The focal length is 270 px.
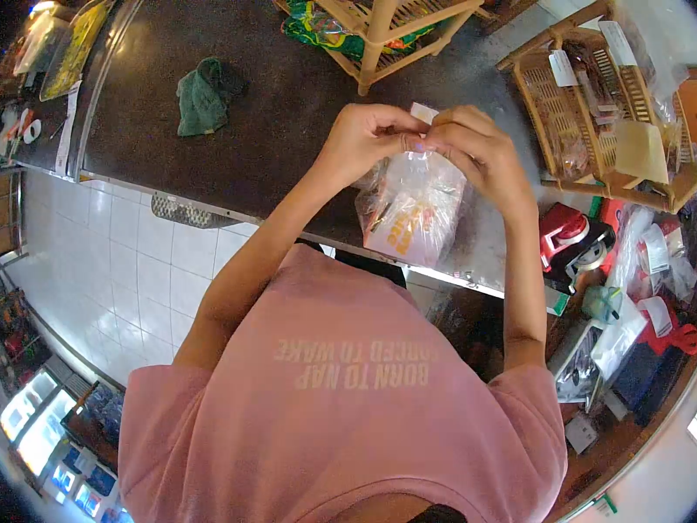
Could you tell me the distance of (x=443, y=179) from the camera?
327 mm

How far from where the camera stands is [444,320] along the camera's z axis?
4.348 feet

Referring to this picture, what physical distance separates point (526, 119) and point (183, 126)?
665mm

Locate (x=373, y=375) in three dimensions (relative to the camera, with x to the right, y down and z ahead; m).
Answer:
(0.019, 0.088, 0.194)

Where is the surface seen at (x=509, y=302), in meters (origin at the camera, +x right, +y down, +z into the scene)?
(0.203, 0.053, 0.294)

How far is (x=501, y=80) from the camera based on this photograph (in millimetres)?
390

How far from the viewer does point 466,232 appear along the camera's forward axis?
18.31 inches

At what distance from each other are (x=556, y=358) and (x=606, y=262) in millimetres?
293

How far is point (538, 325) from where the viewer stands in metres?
0.281

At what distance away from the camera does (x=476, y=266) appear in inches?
19.23

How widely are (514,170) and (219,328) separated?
311 mm

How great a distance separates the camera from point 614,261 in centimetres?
43.8

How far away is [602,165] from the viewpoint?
0.249 metres

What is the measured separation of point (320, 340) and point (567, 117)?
65.0 cm

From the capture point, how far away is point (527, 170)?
42.7 cm

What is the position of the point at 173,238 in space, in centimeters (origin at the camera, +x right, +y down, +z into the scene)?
(-94.2, -12.1, 122.0)
